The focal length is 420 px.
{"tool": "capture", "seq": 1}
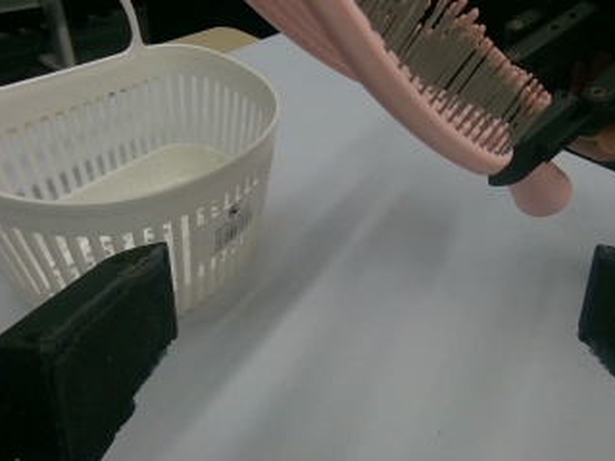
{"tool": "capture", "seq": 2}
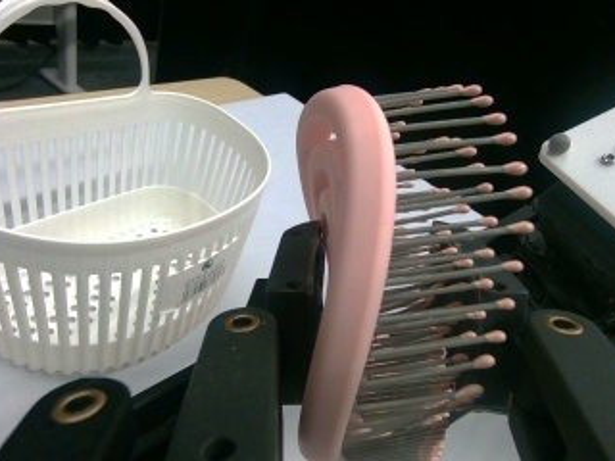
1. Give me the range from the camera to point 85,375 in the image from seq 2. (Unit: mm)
Depth: 225 millimetres.
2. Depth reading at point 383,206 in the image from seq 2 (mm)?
I'd estimate 63 millimetres.
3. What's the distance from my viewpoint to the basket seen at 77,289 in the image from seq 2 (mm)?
Around 177 millimetres.
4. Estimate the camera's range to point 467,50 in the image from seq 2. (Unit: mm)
Roughly 1149 millimetres.
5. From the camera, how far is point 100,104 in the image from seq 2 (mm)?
Estimated at 239 millimetres.
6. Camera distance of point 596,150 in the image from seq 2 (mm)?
Roughly 130 millimetres.
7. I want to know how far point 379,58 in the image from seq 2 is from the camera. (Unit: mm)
Looks like 1312 millimetres.
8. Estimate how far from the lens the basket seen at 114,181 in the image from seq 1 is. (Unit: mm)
Maybe 274 millimetres.
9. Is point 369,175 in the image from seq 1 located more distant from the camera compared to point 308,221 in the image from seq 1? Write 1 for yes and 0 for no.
1
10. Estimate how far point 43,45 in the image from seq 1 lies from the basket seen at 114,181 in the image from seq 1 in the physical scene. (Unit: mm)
I get 1932 millimetres.
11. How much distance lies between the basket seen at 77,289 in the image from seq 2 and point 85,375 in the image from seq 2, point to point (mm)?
~74 millimetres
